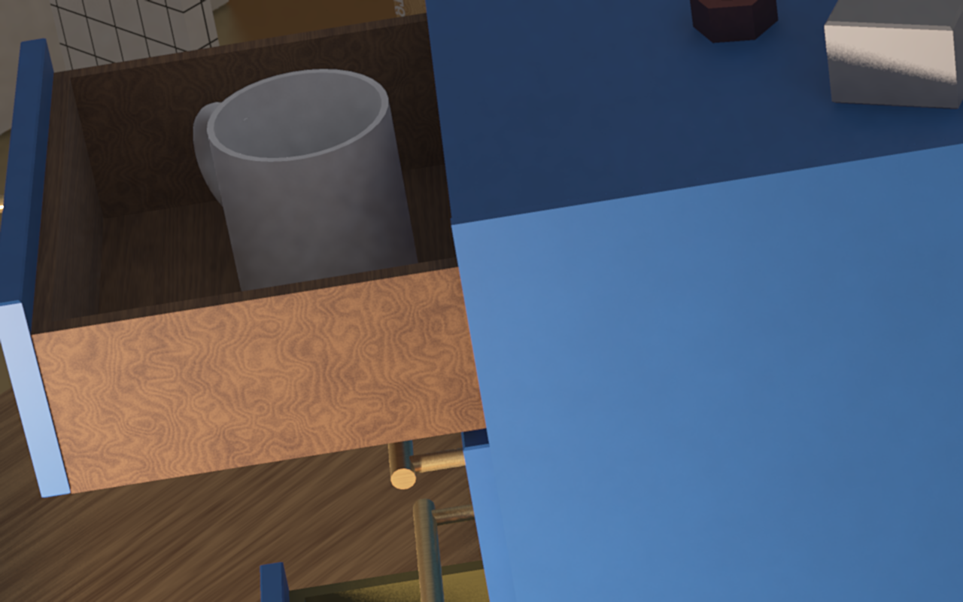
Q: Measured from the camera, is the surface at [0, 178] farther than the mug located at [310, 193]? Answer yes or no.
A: yes
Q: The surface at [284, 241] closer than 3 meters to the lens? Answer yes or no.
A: yes
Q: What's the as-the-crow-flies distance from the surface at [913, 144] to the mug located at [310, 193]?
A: 0.27 meters
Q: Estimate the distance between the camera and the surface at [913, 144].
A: 1.32 meters
